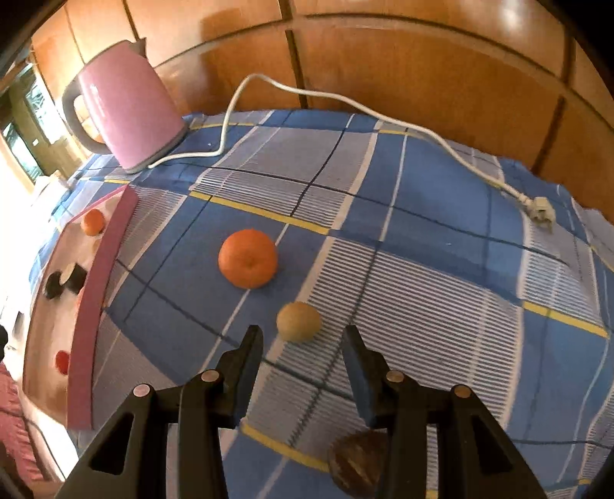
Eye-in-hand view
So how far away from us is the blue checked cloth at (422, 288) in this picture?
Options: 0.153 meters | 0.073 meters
0.153 meters
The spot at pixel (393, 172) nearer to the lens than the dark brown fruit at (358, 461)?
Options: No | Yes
No
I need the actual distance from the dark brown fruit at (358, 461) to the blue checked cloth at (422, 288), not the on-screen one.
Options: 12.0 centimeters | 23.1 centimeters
12.0 centimeters
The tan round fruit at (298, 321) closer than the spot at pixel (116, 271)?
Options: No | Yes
Yes
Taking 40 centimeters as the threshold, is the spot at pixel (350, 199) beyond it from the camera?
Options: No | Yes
No
